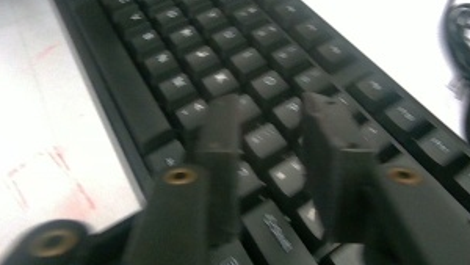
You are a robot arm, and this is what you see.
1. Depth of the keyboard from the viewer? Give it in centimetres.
18.7
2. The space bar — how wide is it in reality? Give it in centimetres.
1.5
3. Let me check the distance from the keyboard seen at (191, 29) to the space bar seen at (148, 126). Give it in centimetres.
6.3
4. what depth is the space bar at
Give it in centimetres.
15.4
